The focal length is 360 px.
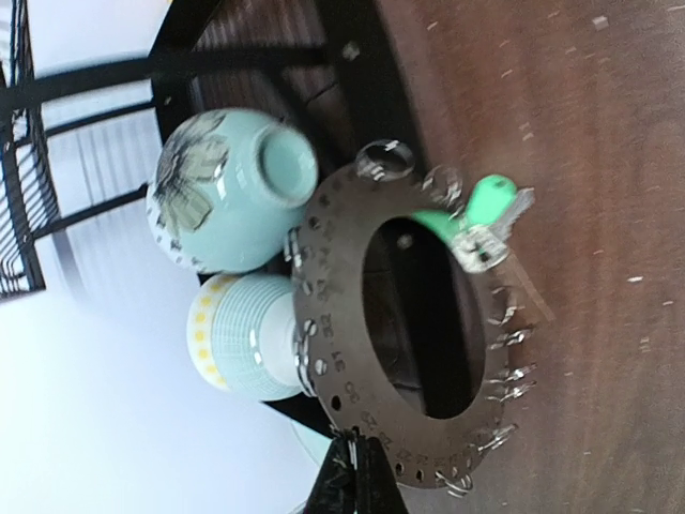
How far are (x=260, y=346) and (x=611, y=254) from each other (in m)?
0.228

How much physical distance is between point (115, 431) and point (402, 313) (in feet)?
1.300

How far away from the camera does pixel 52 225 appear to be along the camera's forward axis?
25.6 centimetres

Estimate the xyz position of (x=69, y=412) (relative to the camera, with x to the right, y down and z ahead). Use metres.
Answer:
(-0.326, 0.167, 0.303)

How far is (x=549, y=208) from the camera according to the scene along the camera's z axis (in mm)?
162

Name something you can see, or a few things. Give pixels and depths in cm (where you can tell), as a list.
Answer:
- green-tagged key (471,208): 18.9 cm
- yellow-dotted cup (244,334): 25.1 cm
- floral bowl (230,194): 19.4 cm
- grey keyring (340,321)

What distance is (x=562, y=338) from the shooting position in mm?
178

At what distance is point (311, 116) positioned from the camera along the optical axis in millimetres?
143

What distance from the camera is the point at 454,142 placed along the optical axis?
0.190 m

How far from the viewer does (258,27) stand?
0.264 metres

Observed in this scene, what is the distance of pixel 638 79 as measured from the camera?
0.353 ft

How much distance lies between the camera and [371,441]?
0.284ft

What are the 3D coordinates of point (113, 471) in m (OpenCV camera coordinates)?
(-0.298, 0.254, 0.332)

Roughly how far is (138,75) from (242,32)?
0.249m

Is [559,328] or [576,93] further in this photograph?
[559,328]

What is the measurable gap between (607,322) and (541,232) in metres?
0.061

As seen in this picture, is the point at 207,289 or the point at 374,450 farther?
the point at 207,289

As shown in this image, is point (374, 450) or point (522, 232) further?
point (522, 232)
